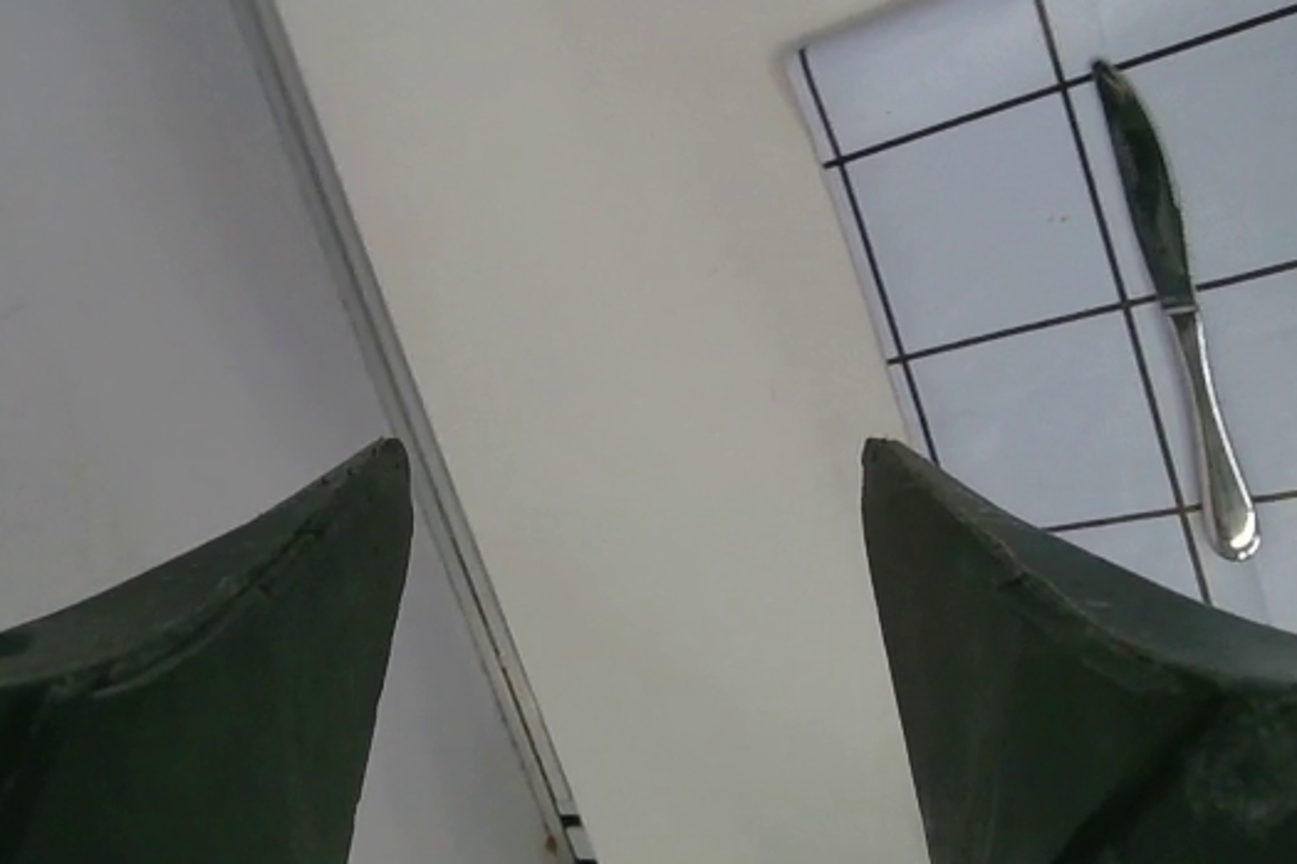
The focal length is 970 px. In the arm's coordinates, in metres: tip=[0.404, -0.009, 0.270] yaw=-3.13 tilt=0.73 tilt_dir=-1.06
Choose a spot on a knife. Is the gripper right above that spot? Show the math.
Knife: at (1139, 154)
Where the gripper would land: (898, 238)
Offset right in the picture ~ 0.082 m
Offset up in the picture ~ 0.033 m
Picture right, in the arm's axes = (cos(yaw), sin(yaw)) = (cos(-3.13), sin(-3.13)) = (-1.000, -0.012)
Picture up, in the arm's axes = (-sin(yaw), cos(yaw)) = (0.012, -1.000)
Move = offset right * picture right + offset up * picture up = 0.082 * (-1.000, -0.012) + 0.033 * (0.012, -1.000) = (-0.082, -0.034) m
Target = tip + move = (0.404, -0.009) + (-0.082, -0.034) = (0.322, -0.043) m
Distance to move = sqrt((-0.082)**2 + (-0.034)**2) = 0.089 m
Lined up (within 0.02 m)? 0.089 >= 0.02, so no
